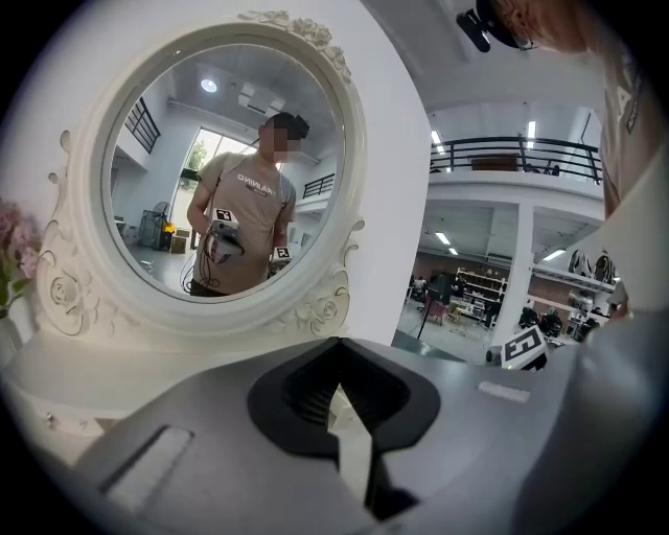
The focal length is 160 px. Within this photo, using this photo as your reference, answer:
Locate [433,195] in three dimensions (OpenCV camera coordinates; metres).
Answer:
(1.698, -1.199, 2.372)

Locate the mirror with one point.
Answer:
(226, 167)

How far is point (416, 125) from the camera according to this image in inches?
22.65

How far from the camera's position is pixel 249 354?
0.26 metres

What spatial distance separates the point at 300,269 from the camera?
30.1cm

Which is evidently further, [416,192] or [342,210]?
[416,192]

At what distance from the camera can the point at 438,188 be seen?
229.7cm

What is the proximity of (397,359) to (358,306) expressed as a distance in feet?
1.36

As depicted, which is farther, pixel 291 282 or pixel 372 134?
pixel 372 134

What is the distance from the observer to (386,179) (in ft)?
1.47

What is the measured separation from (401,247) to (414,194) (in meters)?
0.26

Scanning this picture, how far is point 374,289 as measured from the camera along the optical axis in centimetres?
52.5

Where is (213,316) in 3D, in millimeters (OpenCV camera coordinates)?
(-193, 82, 207)

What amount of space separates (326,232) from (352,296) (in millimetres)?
203

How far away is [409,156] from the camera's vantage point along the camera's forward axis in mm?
549

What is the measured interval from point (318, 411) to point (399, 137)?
730 mm

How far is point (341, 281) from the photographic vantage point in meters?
0.38

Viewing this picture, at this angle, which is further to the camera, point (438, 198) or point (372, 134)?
point (438, 198)
